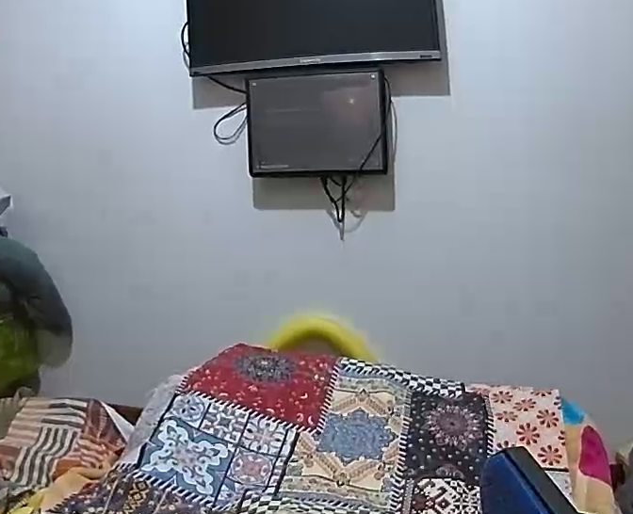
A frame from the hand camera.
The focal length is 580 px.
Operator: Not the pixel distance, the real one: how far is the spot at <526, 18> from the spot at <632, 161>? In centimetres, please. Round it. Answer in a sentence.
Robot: In the real scene, the spot at <526, 18> and the spot at <632, 161> are separated by 49 cm, point to point.
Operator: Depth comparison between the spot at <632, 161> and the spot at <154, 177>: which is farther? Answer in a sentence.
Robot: Between the spot at <632, 161> and the spot at <154, 177>, the object deeper in the scene is the spot at <154, 177>.
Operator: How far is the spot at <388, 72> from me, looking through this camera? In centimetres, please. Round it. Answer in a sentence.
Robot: The camera sees the spot at <388, 72> at a depth of 157 cm.
